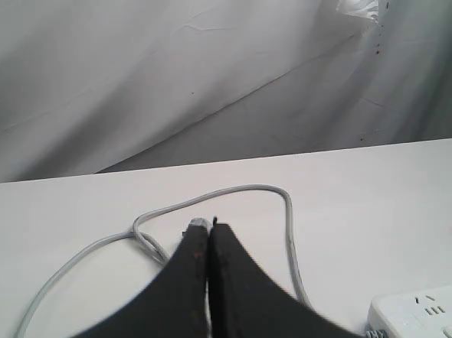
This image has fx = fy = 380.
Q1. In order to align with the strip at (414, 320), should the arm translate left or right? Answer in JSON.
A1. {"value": "right"}

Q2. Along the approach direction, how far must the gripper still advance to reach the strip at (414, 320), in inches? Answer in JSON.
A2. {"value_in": 6.2}

